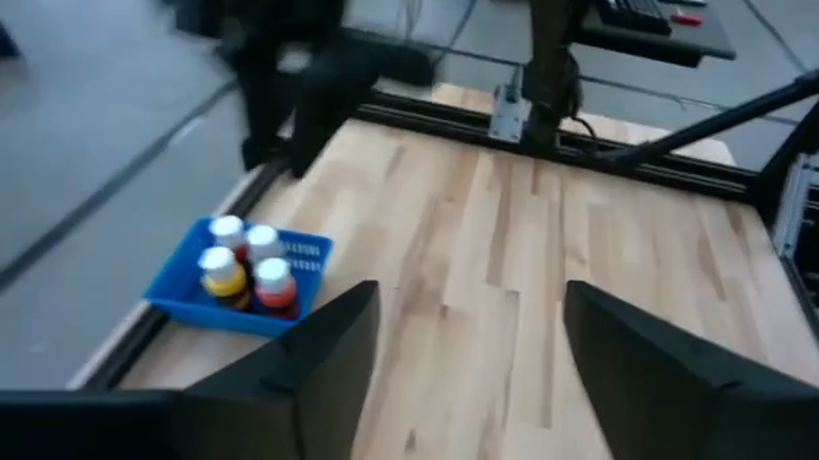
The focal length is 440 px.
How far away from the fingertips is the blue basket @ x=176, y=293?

Distance is 17.4 in.

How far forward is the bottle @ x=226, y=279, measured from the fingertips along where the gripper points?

Estimated 10.3 in.

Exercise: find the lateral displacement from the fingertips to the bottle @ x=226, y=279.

Estimate: 8.1 in to the left.

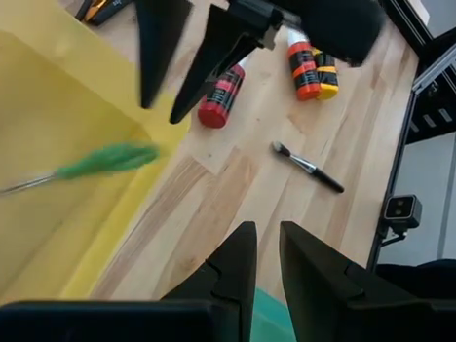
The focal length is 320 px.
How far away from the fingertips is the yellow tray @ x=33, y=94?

Distance is 10.4 in.

